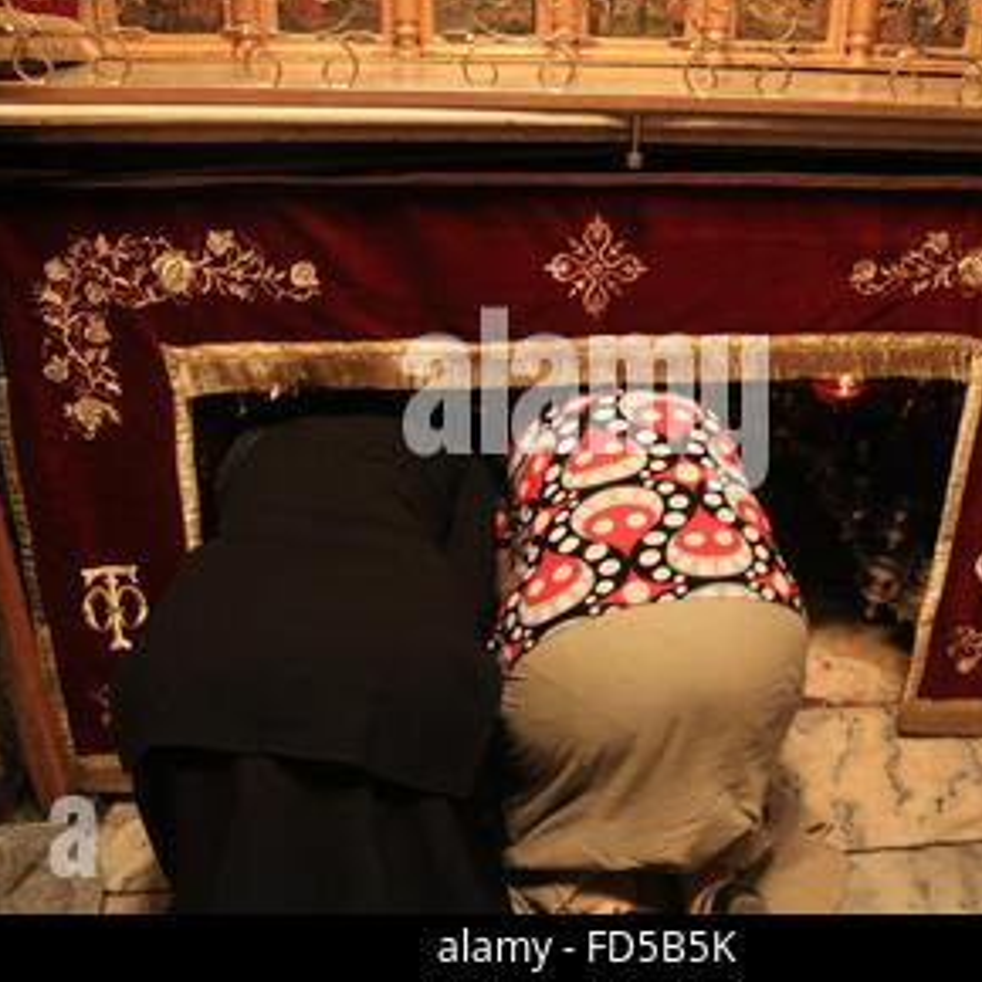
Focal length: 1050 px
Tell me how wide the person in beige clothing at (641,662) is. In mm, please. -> Approximately 468 millimetres
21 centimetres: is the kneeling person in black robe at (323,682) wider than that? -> Yep
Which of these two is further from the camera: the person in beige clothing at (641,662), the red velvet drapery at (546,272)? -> The red velvet drapery
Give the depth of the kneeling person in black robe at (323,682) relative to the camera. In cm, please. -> Approximately 132.5 centimetres
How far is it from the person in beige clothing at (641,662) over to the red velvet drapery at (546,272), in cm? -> Approximately 81.5 centimetres
